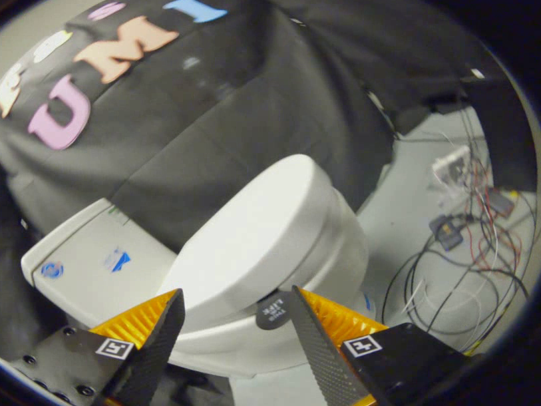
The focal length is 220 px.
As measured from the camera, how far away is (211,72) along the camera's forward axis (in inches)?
25.20

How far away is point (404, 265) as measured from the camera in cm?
49.1

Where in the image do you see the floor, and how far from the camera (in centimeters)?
(396,228), 61.1 centimeters

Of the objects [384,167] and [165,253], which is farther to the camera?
[384,167]

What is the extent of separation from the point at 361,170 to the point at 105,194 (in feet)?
3.235

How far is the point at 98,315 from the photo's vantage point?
260 mm

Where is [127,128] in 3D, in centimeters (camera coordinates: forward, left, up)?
(59.8, 48.5, 30.9)

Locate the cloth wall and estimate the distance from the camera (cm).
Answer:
[223, 128], 70.1 cm

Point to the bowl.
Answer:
(335, 264)

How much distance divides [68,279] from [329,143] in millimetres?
920

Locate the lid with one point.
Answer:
(252, 238)

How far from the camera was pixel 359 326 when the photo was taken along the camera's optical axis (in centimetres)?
9.0

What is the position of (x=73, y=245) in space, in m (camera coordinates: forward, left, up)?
(0.311, 0.411, -0.102)

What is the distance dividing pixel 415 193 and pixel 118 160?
1.050 m

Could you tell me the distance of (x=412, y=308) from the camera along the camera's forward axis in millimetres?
375

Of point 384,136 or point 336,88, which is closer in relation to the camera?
point 336,88

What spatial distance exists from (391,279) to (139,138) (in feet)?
3.040

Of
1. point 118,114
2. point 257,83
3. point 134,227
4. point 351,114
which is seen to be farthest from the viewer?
point 351,114

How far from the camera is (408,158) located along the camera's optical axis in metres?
0.802

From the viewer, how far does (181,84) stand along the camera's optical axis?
618 millimetres

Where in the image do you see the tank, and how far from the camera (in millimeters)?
(93, 264), 329 millimeters

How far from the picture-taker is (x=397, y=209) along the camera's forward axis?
0.664 metres
